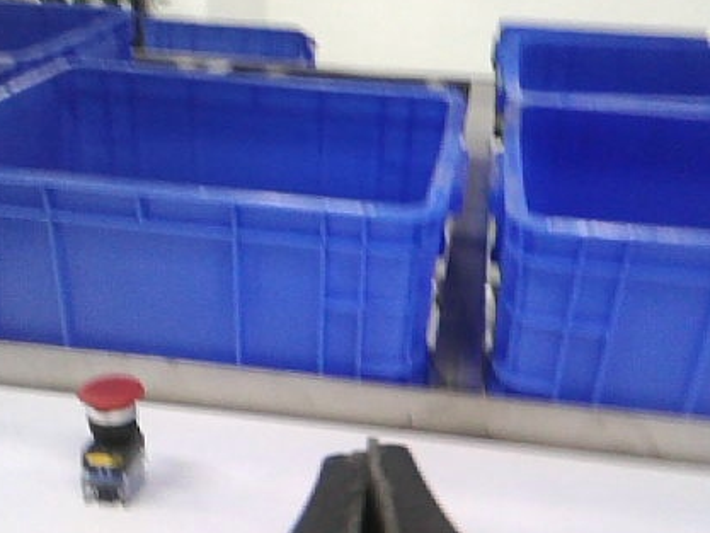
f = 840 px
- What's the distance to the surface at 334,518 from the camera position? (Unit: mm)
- 92 millimeters or so.
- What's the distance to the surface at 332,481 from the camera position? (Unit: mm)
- 102 millimeters or so.
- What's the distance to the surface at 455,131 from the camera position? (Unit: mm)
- 719 millimeters or so.
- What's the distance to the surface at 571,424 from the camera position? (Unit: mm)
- 610 millimeters or so.
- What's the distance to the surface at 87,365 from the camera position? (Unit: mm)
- 652 millimeters or so.
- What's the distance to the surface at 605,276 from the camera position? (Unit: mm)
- 565 millimeters or so.
